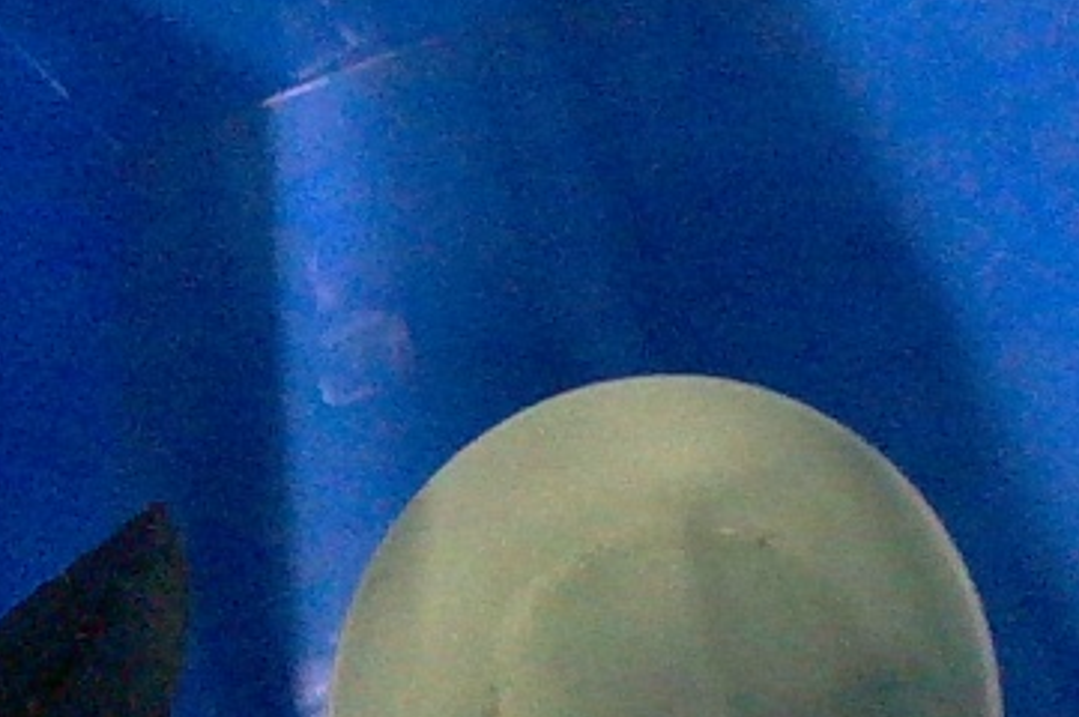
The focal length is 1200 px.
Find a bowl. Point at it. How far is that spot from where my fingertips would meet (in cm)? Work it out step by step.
Where the fingertips would meet: at (678, 556), depth ≈ 10.1 cm
Bowl: at (662, 697), depth ≈ 25.6 cm
Forward = object depth - fingertip depth = 25.6 - 10.1 = 15.5 cm
Right of the fingertips ≈ 1.0 cm
Down from the fingertips ≈ 6.6 cm
Distance = √(forward² + right² + down²) = √(15.5² + 1.0² + 6.6²) = 16.9 cm
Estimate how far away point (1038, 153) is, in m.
0.311
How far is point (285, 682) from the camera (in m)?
0.285
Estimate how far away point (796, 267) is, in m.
0.312
